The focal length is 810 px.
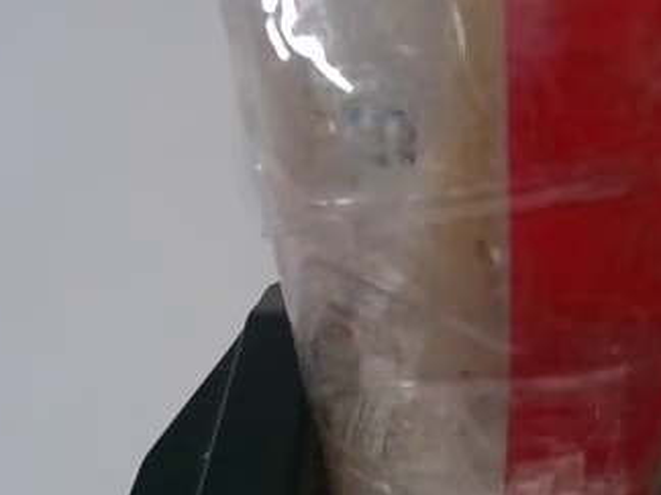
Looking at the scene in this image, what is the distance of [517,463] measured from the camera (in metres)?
0.06

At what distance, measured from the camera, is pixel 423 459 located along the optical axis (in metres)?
0.06

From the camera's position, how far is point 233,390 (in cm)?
6.8

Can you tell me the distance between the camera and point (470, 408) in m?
0.06

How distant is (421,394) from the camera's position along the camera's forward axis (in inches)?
2.44

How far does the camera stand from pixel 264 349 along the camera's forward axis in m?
0.07

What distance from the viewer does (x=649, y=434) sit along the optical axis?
61mm

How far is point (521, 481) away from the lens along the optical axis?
0.207 feet
